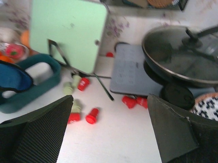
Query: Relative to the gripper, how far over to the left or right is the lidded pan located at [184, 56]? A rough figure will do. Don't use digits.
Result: right twenty-five centimetres
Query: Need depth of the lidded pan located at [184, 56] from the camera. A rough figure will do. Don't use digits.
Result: forty-four centimetres
